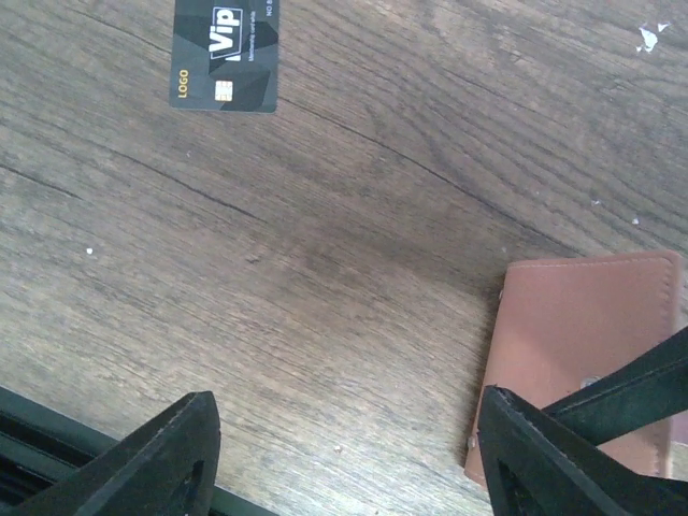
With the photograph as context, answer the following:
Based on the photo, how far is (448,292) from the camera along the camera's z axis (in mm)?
216

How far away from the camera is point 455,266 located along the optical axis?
8.60 inches

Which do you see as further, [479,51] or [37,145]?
[479,51]

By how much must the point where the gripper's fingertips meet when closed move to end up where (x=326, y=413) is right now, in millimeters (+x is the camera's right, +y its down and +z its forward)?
(-11, 38, 105)

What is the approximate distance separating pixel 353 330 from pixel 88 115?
0.17 metres

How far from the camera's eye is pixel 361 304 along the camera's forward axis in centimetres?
21.0

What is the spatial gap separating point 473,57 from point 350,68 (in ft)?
0.23

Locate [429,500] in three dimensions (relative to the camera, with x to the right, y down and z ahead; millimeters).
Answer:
(39, 115, 201)

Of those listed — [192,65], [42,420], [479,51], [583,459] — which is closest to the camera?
[583,459]

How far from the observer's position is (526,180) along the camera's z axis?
23.0 cm

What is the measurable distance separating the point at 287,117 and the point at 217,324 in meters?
0.11

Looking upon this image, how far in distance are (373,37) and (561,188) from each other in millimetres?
134

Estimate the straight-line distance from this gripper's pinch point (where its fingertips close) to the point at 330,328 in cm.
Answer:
11.2

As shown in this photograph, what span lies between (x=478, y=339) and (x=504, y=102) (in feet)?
0.43

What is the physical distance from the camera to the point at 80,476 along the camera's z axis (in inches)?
2.27

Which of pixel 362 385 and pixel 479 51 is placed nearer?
pixel 362 385

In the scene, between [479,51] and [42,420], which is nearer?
[42,420]

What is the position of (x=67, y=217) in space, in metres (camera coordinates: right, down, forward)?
(-0.134, -0.021, 0.199)

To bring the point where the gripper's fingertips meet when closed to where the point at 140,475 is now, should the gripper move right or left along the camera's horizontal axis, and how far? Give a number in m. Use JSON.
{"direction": "left", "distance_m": 0.030}

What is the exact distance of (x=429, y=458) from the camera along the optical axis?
0.20m

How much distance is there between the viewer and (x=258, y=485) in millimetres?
192

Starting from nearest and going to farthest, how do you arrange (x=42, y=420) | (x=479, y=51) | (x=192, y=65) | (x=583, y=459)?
(x=583, y=459), (x=42, y=420), (x=192, y=65), (x=479, y=51)

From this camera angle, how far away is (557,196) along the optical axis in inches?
9.11

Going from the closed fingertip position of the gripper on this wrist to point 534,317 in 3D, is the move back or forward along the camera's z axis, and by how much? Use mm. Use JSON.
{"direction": "forward", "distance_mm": 85}

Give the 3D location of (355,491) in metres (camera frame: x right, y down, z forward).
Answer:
(0.003, 0.108, 0.197)

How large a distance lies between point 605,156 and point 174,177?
236mm

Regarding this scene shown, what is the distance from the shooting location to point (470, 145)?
229 millimetres
